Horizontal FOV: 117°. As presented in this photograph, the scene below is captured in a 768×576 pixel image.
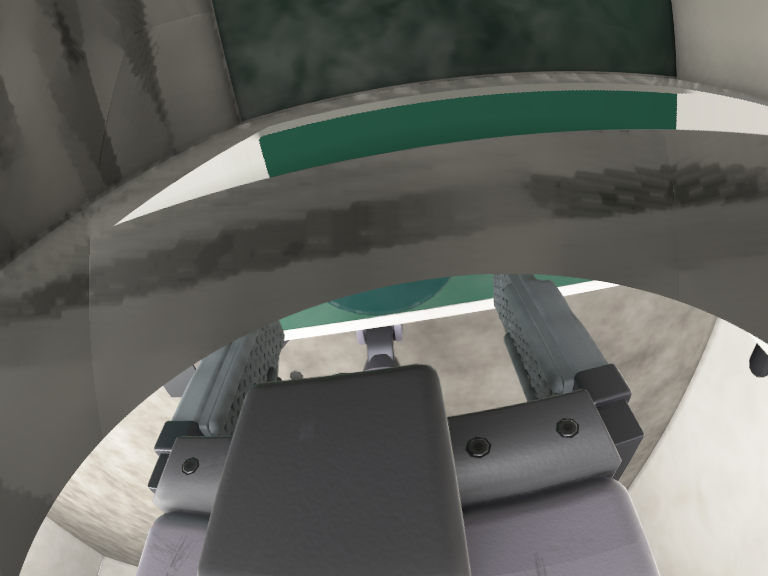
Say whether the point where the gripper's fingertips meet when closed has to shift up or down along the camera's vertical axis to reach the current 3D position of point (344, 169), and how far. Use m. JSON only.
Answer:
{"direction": "up", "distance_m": 0.017}

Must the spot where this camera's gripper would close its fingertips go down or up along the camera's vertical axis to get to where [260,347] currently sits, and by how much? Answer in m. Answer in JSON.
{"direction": "down", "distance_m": 0.020}

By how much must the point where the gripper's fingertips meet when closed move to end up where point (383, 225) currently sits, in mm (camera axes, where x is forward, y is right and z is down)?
(-131, 1, -7)

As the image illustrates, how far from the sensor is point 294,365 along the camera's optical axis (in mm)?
1510

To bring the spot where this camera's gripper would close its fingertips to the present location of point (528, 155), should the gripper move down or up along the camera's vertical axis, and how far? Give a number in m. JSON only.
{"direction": "up", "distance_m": 0.017}

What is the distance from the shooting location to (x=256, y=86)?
0.717 ft

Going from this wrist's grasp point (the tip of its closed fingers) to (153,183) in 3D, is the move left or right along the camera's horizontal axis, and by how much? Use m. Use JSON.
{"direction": "left", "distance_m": 0.060}

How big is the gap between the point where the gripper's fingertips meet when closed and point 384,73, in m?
0.154

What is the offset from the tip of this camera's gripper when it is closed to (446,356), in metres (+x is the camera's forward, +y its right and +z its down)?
(1.334, 0.254, 0.275)

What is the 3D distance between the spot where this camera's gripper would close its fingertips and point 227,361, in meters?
0.070

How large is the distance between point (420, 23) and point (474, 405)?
168.4 centimetres

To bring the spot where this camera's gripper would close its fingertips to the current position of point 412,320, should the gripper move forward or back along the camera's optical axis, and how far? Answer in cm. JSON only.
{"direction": "forward", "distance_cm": 16.7}

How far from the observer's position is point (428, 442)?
0.142 feet

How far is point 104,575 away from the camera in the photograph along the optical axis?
4.183 metres

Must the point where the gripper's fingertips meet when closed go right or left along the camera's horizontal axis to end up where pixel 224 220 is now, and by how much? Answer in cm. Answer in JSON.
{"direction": "left", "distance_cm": 1.6}

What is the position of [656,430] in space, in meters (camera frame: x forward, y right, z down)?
(1.956, 1.851, 0.968)

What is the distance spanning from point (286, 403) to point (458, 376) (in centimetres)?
158.3

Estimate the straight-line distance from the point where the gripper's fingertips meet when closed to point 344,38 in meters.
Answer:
0.171

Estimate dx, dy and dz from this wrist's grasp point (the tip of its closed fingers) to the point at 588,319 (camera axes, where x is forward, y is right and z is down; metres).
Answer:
(1.252, 0.856, 0.129)

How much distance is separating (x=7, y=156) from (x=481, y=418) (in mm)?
137
